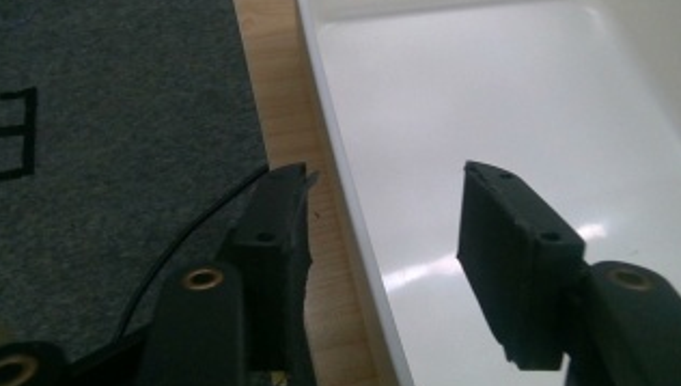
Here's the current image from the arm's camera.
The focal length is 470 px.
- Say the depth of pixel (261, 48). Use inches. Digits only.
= 9.5
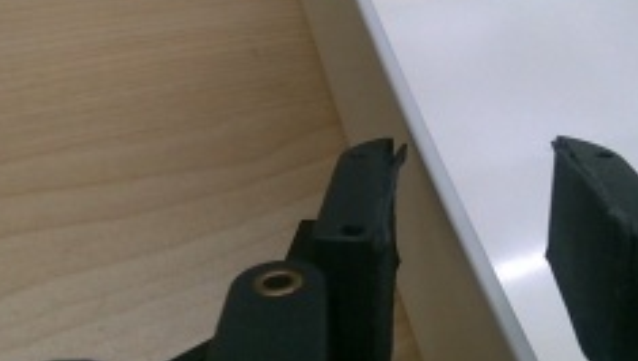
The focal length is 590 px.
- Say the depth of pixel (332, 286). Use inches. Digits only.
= 2.9
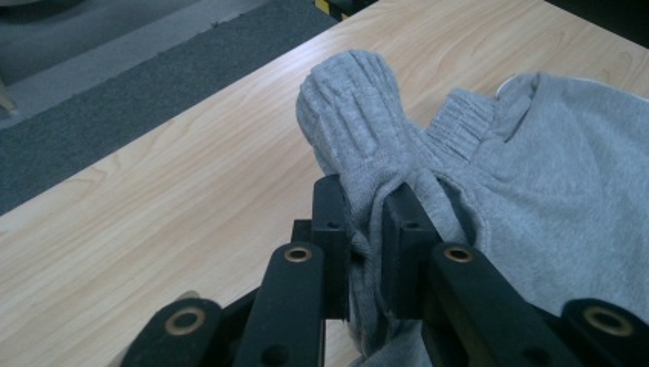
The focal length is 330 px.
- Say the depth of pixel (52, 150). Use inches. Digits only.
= 40.7
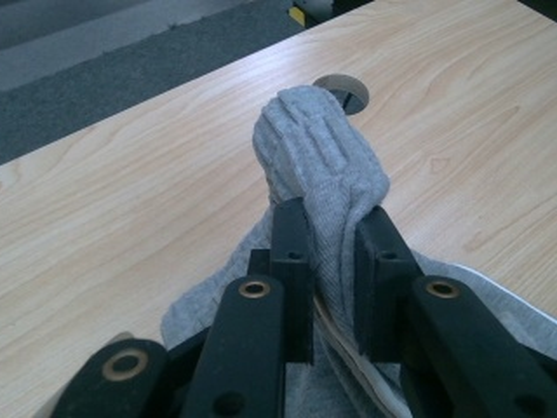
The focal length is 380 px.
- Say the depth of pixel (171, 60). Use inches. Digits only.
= 48.2
